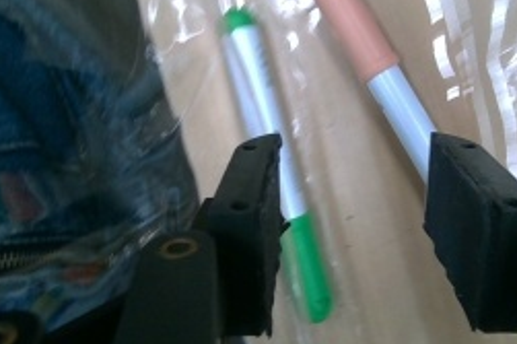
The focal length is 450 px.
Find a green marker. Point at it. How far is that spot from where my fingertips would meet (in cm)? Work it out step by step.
Where the fingertips would meet: at (351, 164), depth ≈ 11.2 cm
Green marker: at (242, 40), depth ≈ 18.4 cm
Ahead = object depth − fingertip depth = 18.4 − 11.2 = 7.2 cm
Right of the fingertips ≈ -3.9 cm
Down from the fingertips ≈ -4.7 cm
Distance = √(ahead² + right² + down²) = √(7.2² + (-3.9)² + (-4.7)²) = 9.4 cm
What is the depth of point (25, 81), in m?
0.226
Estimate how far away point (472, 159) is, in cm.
8.9
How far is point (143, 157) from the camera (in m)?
0.250
